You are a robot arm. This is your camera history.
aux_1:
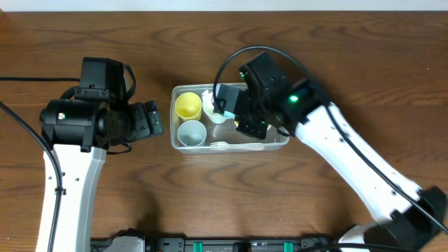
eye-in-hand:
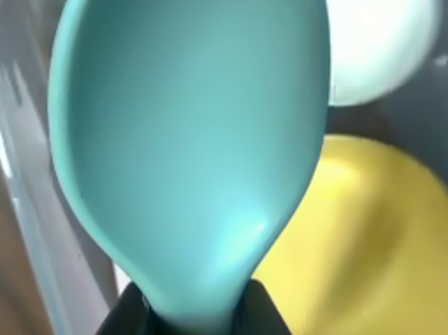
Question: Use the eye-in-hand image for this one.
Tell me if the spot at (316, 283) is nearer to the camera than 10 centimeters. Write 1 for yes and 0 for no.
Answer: 0

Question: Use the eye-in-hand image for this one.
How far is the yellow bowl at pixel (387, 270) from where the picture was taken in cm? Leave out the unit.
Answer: 26.8

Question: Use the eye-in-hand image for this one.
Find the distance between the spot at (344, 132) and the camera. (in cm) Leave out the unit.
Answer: 30.4

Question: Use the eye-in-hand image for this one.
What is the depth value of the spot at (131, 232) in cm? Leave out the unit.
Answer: 7.6

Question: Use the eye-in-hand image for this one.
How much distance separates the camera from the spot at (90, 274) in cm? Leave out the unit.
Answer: 28.8

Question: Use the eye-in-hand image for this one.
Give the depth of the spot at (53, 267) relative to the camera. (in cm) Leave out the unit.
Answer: 28.4

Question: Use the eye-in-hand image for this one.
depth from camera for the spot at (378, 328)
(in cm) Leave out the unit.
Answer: 26.8

